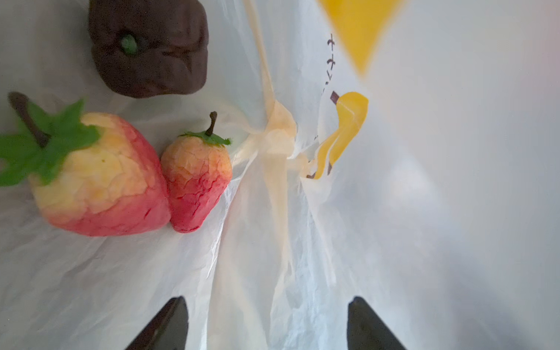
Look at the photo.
Given point (120, 307) and point (180, 324), return the one closer to the camera. Answer: point (180, 324)
Camera-to-point (152, 291) range (cm)? Leave out the unit. Answer: 16.3
Point (101, 161) or point (184, 166), farther from camera? Answer: point (184, 166)
Let me know the depth of point (10, 231). [cm] Leave out the unit. Answer: 10.3
Tell me if point (15, 263) is nearer to the camera than 4.3 centimeters. Answer: No.
If you measured straight from point (101, 161) to point (180, 324) with a ruler, what would you get (cm)? Leave out the unit. Answer: 6.9
Checking: how far is point (152, 291) from point (184, 166) (cm)? Leave out the unit. Answer: 8.4
